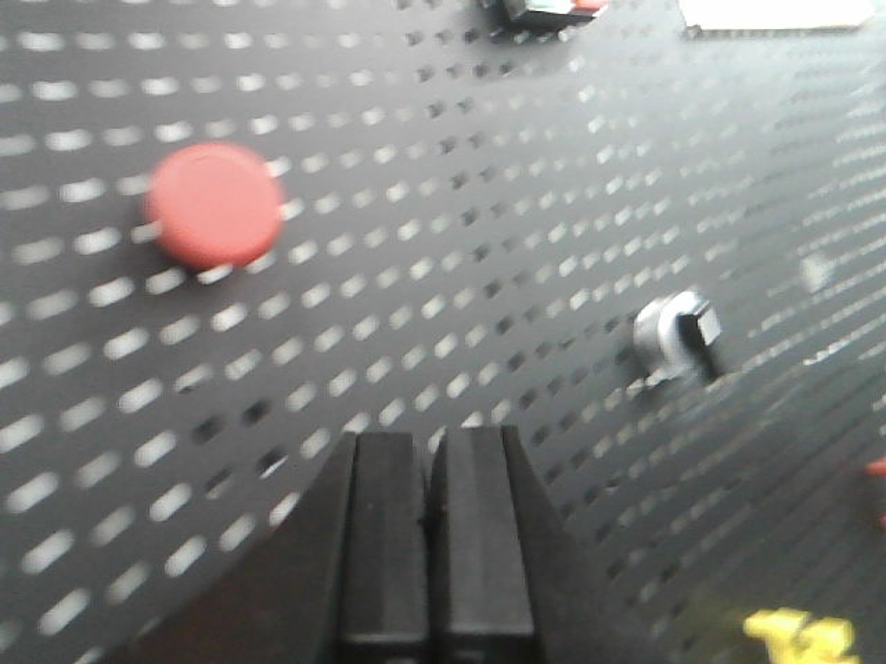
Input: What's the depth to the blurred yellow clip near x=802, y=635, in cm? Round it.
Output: 30cm
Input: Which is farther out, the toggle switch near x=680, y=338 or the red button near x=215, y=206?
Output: The toggle switch
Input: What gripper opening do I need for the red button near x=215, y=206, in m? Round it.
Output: 0.04m
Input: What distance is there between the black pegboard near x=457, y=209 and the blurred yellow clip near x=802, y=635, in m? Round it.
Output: 0.24m
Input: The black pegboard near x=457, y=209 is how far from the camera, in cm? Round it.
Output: 28cm
